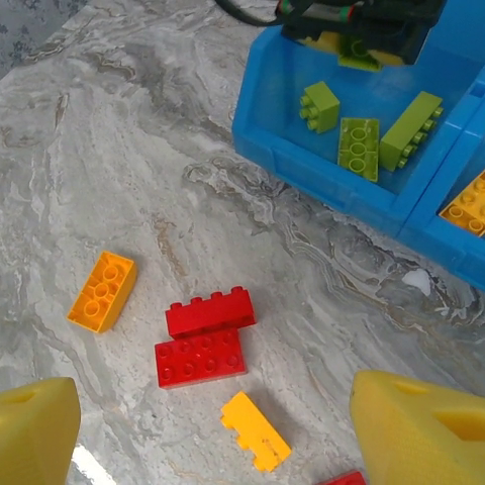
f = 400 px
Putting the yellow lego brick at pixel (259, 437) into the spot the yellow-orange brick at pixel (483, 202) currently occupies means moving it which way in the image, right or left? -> Right.
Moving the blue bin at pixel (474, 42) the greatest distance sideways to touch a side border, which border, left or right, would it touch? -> Left.
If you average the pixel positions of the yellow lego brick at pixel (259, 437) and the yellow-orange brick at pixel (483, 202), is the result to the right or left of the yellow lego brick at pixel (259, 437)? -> Right.
